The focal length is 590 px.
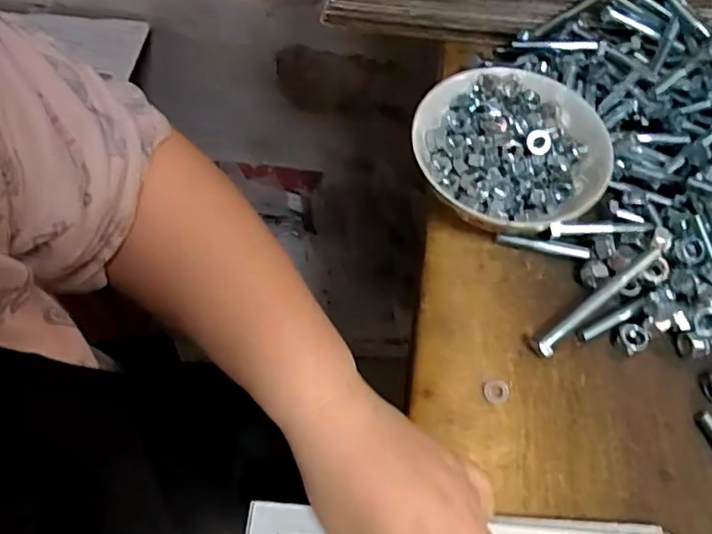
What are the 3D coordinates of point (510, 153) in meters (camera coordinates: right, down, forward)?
(0.110, -0.081, 0.414)

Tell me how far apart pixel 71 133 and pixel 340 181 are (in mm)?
848

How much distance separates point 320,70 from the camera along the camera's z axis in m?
0.92

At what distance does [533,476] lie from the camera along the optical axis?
1.148ft

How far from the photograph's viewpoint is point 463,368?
1.234 feet

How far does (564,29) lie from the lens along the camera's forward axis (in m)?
0.47

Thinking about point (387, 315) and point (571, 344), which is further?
point (387, 315)

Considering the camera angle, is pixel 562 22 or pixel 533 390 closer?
pixel 533 390

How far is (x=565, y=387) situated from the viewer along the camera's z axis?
37.1 centimetres

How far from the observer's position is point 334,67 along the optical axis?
91.0 centimetres

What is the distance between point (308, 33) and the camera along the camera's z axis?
84.6cm

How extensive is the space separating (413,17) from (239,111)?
59.7 centimetres

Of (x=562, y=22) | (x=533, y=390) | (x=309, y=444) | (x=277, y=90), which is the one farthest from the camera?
(x=277, y=90)

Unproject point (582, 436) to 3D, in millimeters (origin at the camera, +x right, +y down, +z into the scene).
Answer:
(137, 102, 360)

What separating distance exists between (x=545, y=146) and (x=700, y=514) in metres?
0.24

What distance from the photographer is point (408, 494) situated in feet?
0.89

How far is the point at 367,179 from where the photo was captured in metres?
1.05

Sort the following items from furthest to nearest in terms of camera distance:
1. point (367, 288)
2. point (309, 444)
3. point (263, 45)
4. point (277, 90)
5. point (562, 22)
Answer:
point (367, 288) → point (277, 90) → point (263, 45) → point (562, 22) → point (309, 444)

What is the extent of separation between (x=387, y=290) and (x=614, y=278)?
79.1 centimetres

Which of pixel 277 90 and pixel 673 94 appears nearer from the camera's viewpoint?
pixel 673 94

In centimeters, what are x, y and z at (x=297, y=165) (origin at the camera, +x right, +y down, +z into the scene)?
(-10.9, -19.3, 110.9)

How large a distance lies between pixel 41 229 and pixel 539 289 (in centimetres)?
30.8

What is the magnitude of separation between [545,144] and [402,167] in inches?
23.97
